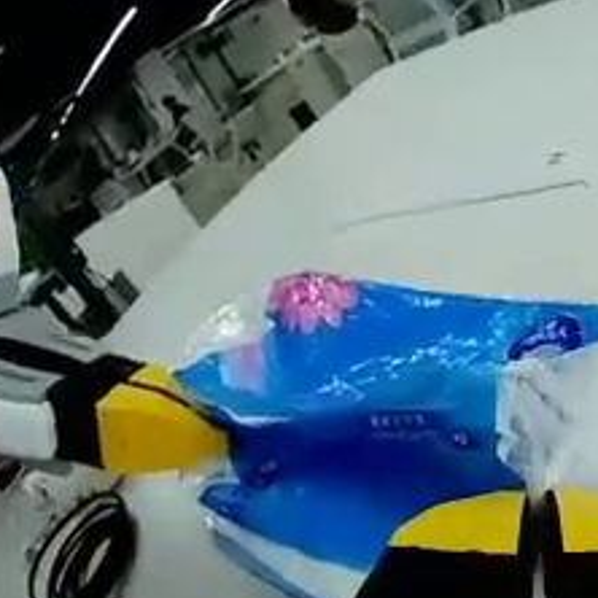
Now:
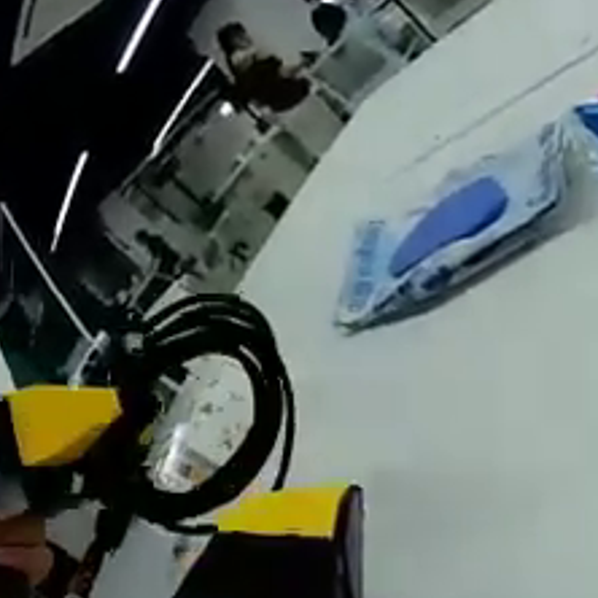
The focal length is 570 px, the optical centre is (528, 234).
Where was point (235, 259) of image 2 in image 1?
[245, 157]
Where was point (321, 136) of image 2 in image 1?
[359, 65]
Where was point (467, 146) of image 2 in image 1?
[385, 243]
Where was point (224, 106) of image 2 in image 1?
out of view
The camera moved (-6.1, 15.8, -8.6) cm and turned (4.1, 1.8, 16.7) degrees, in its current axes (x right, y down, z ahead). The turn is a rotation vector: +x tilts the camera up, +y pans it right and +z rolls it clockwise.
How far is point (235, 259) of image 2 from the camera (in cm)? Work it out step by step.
Match in image 1: (245, 157)
Lens distortion: too large to triangulate
Depth: about 457.5 cm
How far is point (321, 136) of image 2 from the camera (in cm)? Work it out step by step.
Match in image 1: (359, 65)
Lens distortion: too large to triangulate
Depth: about 370.1 cm
